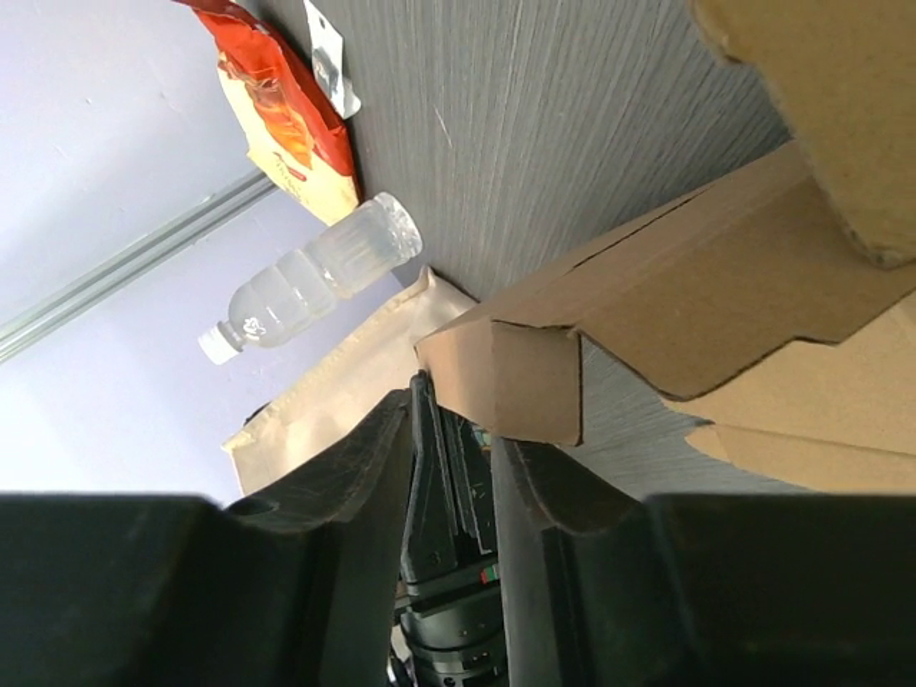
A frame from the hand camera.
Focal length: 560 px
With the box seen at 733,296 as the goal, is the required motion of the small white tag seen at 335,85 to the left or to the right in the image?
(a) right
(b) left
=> (a) right
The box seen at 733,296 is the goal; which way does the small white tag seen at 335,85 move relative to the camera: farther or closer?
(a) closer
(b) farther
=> (a) closer
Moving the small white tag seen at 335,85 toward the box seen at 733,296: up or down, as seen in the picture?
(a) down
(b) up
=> (a) down
